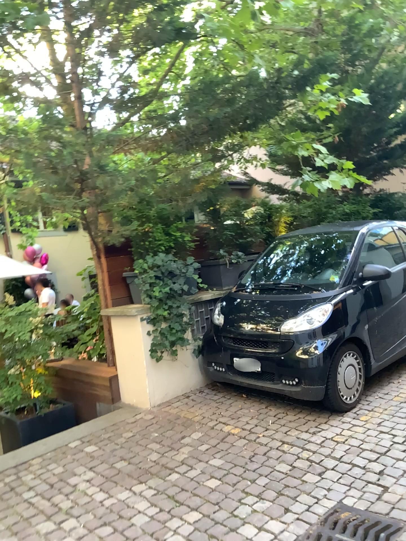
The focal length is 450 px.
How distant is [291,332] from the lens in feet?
11.7

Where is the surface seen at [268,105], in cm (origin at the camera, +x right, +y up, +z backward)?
(65, 156, -444)

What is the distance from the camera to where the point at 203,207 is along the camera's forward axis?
4.80 metres

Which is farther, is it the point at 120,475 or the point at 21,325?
the point at 21,325

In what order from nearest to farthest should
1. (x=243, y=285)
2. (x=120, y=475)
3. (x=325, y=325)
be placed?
(x=120, y=475) < (x=325, y=325) < (x=243, y=285)

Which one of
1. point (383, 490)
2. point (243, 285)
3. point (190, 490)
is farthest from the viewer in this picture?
point (243, 285)

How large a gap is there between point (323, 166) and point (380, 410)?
7.92 ft

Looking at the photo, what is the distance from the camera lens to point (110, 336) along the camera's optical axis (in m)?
4.59

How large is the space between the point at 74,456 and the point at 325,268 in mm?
2676

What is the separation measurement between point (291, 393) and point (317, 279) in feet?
3.58

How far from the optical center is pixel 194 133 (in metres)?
4.36

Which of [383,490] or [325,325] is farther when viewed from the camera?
[325,325]

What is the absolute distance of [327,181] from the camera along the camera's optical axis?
455 cm

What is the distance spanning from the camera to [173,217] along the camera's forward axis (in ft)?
15.4

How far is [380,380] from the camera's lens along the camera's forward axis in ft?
13.7

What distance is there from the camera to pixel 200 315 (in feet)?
15.7

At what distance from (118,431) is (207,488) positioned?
3.98 feet

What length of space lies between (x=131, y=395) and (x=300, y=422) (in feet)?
5.47

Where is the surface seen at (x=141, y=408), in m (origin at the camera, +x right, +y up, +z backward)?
(-0.56, -1.33, -4.20)

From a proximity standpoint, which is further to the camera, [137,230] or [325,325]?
[137,230]

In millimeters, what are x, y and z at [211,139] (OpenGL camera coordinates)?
(91, 1214, -4387)

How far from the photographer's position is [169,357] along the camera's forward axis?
4.34 meters

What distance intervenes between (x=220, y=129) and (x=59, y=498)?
3.35 metres
